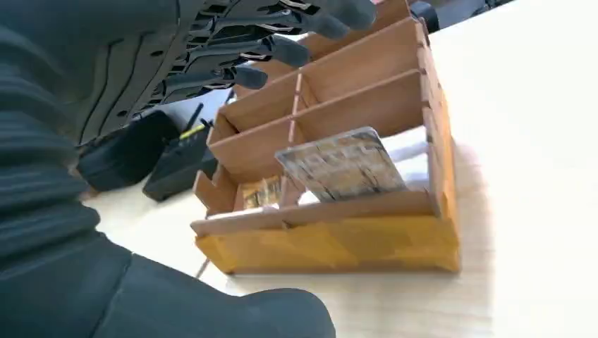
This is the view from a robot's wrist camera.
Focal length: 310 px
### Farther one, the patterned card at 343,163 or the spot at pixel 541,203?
The spot at pixel 541,203 is farther.

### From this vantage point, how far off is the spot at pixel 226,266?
255 millimeters or so.

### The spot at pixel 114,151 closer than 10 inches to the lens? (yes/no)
no

